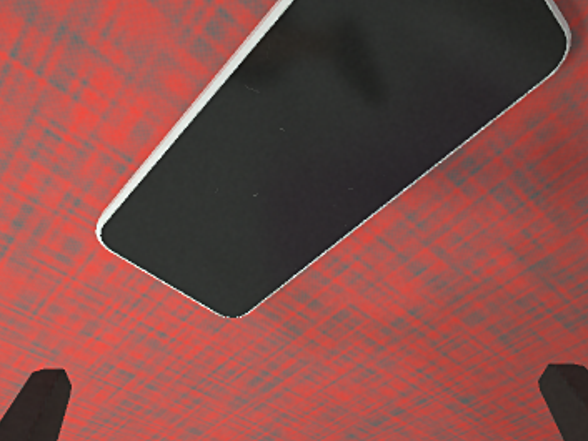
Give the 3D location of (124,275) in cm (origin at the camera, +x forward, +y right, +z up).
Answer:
(19.0, -7.4, -2.4)

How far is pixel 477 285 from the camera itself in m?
0.214

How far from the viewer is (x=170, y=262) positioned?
178 mm

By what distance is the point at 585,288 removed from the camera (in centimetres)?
22.1

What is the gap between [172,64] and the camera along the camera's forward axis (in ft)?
0.474

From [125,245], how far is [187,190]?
0.035 m

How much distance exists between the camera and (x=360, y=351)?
234 millimetres

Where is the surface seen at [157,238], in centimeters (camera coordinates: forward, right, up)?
(17.1, -5.3, -0.7)

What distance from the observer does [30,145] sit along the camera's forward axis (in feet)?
0.503

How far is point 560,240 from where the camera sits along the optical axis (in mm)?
203

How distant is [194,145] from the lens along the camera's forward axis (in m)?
0.152

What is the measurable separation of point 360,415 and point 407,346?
6.3 cm

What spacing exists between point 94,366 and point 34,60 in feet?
0.501
